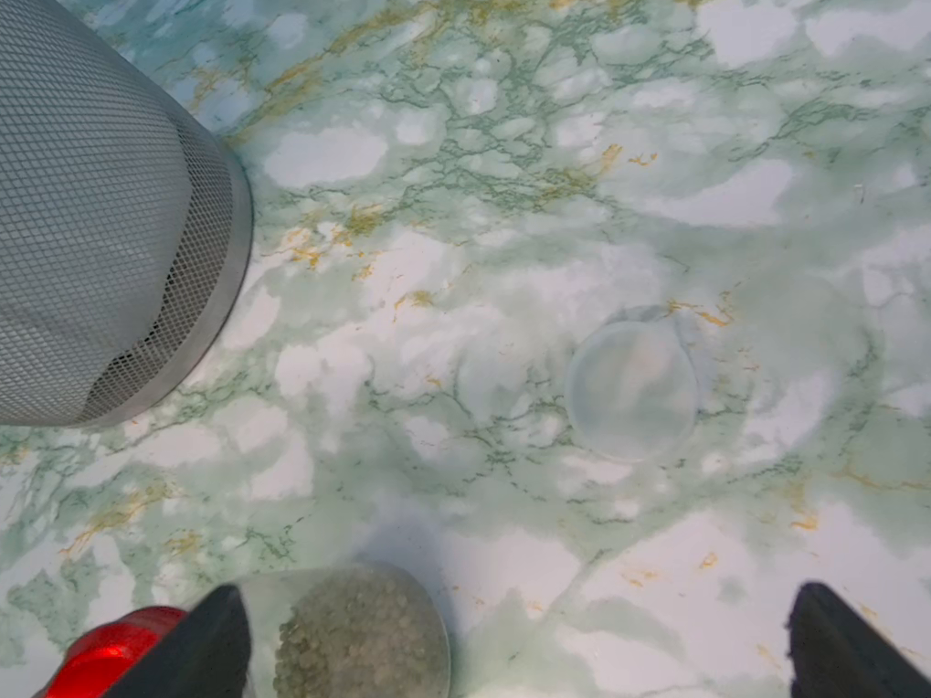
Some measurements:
Input: Distance and direction, both horizontal and vertical, from the gripper's aim to the red lid? Tell me briefly.
Output: Approximately 10.0 cm to the left and 5.8 cm down.
